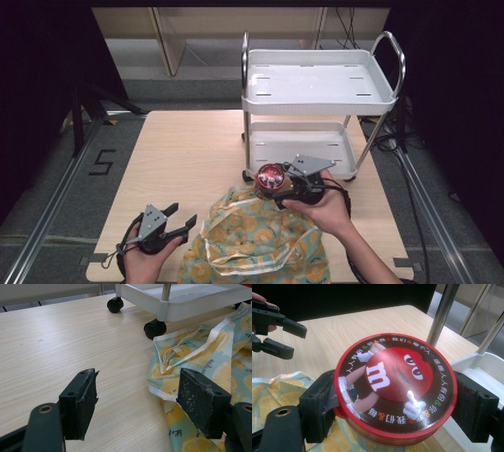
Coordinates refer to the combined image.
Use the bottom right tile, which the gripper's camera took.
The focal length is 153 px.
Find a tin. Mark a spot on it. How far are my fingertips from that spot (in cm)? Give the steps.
Where the fingertips would meet: at (389, 376), depth ≈ 11.2 cm
Tin: at (393, 389), depth ≈ 7.5 cm
Forward = object depth − fingertip depth = 7.5 − 11.2 = -3.7 cm
Right of the fingertips ≈ -0.1 cm
Down from the fingertips ≈ 0.4 cm
Total distance = √(forward² + right² + down²) = √((-3.7)² + (-0.1)² + 0.4²) = 3.7 cm
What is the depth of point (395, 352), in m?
0.089
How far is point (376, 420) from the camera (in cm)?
6.7
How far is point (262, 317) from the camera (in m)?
0.249
